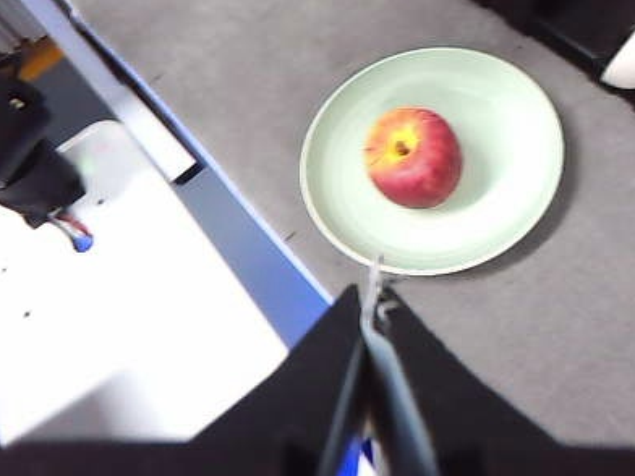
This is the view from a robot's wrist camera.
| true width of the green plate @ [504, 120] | 19.8 cm |
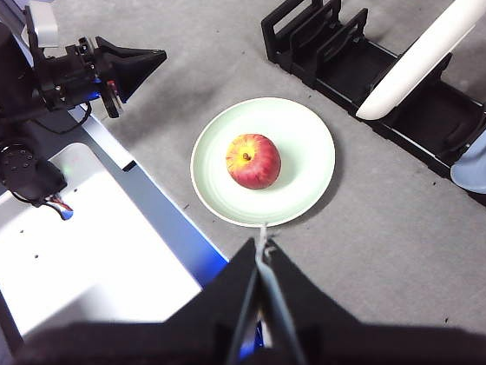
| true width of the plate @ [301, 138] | 19.7 cm |
